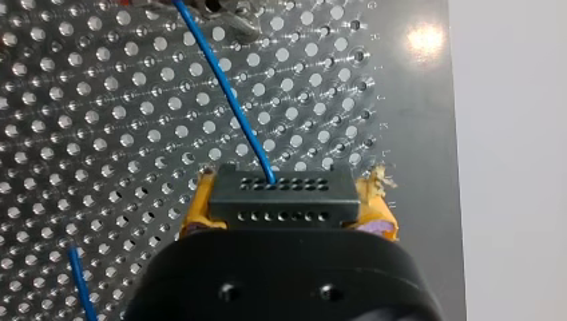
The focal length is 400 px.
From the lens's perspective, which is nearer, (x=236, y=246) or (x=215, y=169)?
(x=236, y=246)

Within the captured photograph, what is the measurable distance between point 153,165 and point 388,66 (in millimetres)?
190

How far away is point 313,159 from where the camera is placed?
12.64 inches

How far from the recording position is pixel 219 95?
0.29 metres

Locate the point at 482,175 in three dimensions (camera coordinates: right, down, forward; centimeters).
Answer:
(16.4, 0.4, 33.7)

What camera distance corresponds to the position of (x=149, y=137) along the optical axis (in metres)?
0.30

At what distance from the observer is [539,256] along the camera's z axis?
35.9cm

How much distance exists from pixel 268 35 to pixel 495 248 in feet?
0.87

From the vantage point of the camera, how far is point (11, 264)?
319 millimetres

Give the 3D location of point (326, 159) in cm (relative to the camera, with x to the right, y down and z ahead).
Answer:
(3.3, -0.9, 32.1)

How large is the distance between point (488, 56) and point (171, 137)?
0.25 metres

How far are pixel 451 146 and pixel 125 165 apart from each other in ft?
0.82

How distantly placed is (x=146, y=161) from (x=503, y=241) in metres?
0.31

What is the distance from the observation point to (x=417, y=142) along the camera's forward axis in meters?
0.32

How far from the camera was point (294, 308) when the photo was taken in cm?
6.8

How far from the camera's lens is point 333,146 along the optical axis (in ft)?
1.04

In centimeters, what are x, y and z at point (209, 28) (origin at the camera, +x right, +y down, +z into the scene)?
(-5.5, -10.4, 29.4)

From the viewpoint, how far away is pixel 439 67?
299 millimetres

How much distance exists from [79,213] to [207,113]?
0.418ft

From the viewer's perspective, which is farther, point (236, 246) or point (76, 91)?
point (76, 91)
